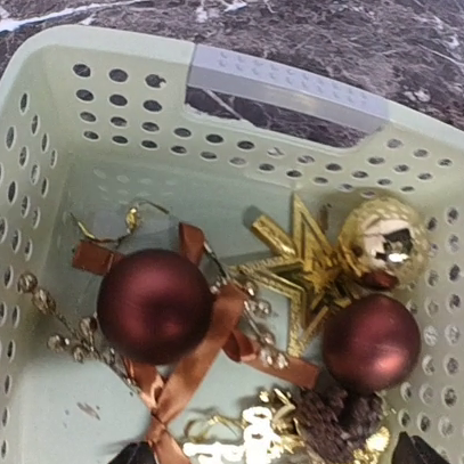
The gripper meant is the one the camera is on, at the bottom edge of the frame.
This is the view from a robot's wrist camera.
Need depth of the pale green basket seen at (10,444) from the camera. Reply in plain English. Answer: Its depth is about 13.3 cm.
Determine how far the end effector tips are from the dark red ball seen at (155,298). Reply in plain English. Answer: The fingertips are 7.5 cm from the dark red ball seen at (155,298).
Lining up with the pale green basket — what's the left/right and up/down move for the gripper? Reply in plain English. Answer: Move the gripper 11.5 cm left and 4.4 cm down.
